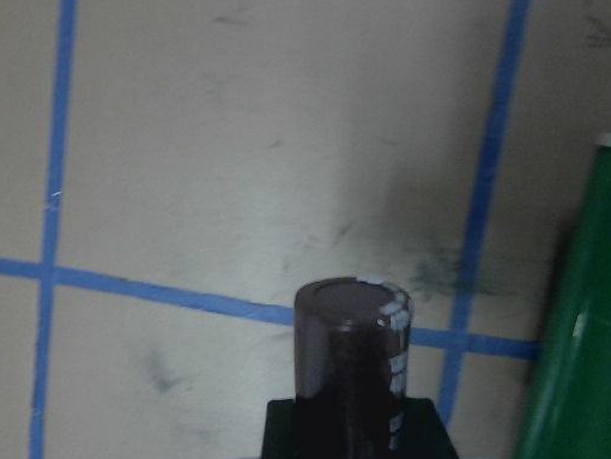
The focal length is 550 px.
How far back from the lens is the spot at pixel (158,330), in inches? Round it. Just the number. -> 13
Estimate the distance that separates the spot at pixel (126,404) and the spot at pixel (158,330). Answer in inches. Round it. Just the number. -> 2
Looking at this photo, what's the depth of the spot at pixel (377,428), in inches? Round it. Just the number. -> 5
Estimate the real-world distance between the spot at pixel (377,428) and the spot at pixel (82,151). Answer in inches. Round it. Just the number. -> 10
Which is at less depth: the spot at pixel (389,68) or the spot at pixel (126,404)? -> spot at pixel (389,68)
What is the distance between the camera and the spot at pixel (303,259), in inches? Round it. Just the number. -> 12
What's the depth of the spot at pixel (82,151) in this frame, in inches? Round it. Just the number. -> 13
Checking: how far is the spot at pixel (48,295) from my camera right now, in inches? Round it. Just the number. -> 13
